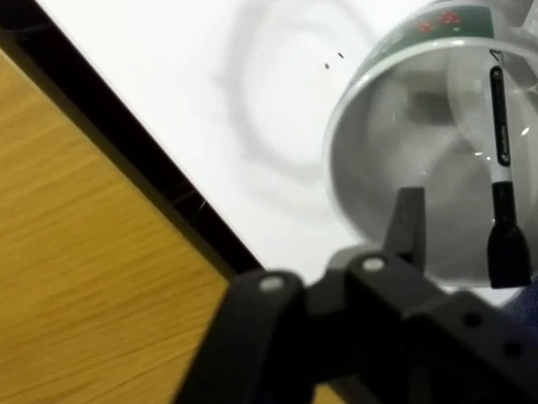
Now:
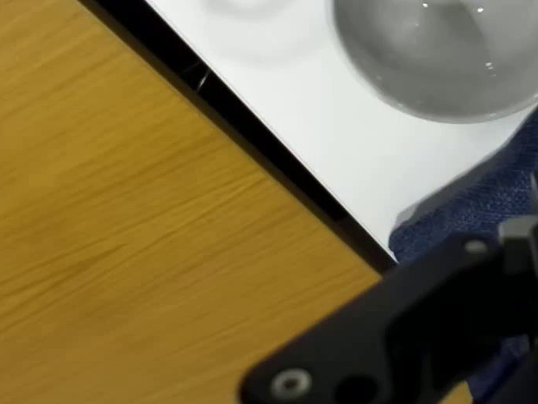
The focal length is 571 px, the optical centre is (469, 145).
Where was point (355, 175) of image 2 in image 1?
hidden
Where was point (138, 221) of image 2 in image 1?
[113, 357]
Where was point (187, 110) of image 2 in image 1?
[177, 243]
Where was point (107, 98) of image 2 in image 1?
[96, 227]
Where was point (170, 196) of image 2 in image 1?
[150, 331]
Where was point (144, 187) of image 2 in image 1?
[123, 320]
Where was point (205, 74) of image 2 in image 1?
[201, 206]
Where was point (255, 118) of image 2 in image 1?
[250, 253]
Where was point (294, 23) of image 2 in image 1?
[298, 160]
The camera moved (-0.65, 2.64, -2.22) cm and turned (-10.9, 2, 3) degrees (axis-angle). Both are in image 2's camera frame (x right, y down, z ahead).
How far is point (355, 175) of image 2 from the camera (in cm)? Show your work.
Same point in image 1: hidden, so can't triangulate
Depth ≈ 44.2 cm
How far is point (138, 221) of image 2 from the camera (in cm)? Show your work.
Same point in image 1: (113, 357)
Lens distortion: small
Corrected for the turn = (113, 357) rotated by (10.9, -2, -3) degrees = (113, 261)
Shift in y = 261 − 221 = 40 px
Pixels from centre = 261 − 145 = 116 px
Depth = (focal length × move down − pixels from centre × move ahead) / shift = (571 × 2.64 − 116 × (-2.22)) / 40 = (1507.44 − (-257.52)) / 40 = 1764.96 / 40 = 44.1 cm
